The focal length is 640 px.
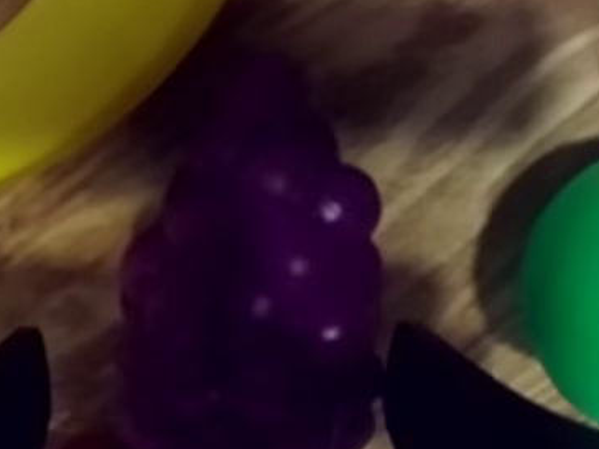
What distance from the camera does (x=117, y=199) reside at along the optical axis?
0.170m

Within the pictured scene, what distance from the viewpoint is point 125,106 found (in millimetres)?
132

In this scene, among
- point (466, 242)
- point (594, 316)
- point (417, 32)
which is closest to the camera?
point (594, 316)

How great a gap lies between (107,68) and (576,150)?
12.4cm

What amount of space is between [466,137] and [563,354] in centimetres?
6.2

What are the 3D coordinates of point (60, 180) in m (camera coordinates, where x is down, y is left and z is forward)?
(-0.012, 0.066, 0.167)

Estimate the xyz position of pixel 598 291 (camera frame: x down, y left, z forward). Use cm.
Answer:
(1.4, -6.5, 12.6)

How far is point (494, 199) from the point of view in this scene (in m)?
0.171

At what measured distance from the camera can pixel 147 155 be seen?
165 mm

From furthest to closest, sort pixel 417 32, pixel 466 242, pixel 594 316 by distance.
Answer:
pixel 466 242 → pixel 417 32 → pixel 594 316

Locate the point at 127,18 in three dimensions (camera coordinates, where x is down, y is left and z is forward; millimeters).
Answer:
(-41, 33, 117)

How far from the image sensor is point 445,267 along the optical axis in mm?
178

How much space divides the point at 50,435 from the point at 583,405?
0.545 ft

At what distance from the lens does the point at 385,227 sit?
0.570ft

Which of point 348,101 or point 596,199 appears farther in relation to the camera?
point 348,101

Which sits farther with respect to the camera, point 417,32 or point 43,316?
point 43,316

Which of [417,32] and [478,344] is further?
[478,344]

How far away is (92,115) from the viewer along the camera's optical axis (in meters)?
0.126

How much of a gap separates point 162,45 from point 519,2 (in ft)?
0.300

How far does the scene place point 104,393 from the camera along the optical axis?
0.192 metres

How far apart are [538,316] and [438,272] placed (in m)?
0.042

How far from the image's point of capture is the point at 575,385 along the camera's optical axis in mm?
134

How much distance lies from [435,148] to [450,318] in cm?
5.2
